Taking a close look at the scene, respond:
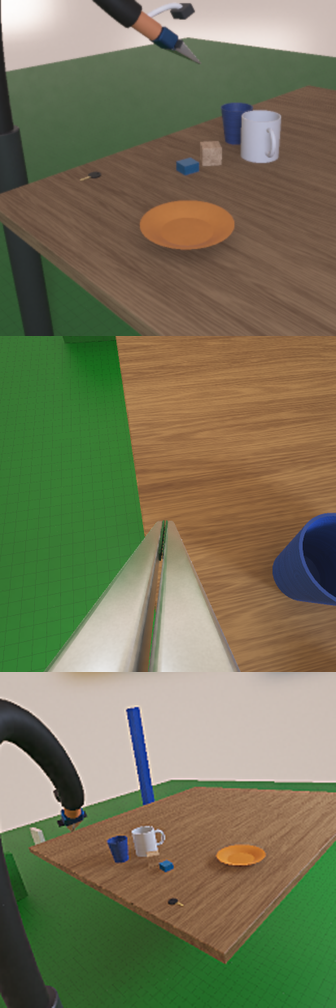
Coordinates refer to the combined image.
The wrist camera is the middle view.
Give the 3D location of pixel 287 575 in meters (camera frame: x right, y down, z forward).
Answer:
(0.113, 0.067, 0.244)

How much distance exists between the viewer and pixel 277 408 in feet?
1.280

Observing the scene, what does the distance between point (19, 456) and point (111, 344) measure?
2.956 ft

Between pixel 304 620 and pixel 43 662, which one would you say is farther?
pixel 43 662

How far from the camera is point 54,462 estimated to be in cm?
117.8

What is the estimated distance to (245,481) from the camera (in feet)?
1.097

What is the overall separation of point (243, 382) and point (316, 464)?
0.180 meters

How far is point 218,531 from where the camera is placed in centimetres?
30.5

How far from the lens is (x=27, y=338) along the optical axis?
153.6cm

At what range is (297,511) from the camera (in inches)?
12.53

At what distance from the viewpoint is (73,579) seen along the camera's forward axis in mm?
974

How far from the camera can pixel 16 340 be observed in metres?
1.527

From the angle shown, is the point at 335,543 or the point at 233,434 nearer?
the point at 335,543

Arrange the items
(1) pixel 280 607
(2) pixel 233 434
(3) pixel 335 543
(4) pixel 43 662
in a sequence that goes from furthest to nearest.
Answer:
1. (4) pixel 43 662
2. (2) pixel 233 434
3. (1) pixel 280 607
4. (3) pixel 335 543

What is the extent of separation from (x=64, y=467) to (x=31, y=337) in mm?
995

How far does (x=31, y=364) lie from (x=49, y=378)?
0.543ft

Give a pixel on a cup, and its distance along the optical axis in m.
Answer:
(335, 564), 0.260 m

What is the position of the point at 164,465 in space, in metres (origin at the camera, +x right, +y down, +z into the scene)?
(-0.004, -0.052, 0.341)
